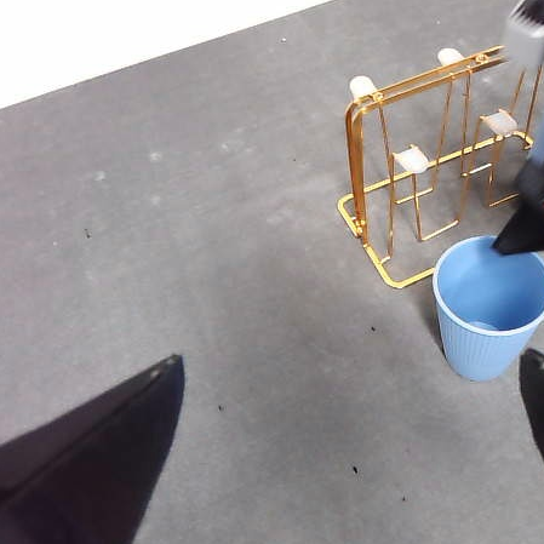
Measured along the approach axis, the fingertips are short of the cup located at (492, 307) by 31 cm.
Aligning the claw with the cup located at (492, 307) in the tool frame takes 12 cm right and 13 cm down.
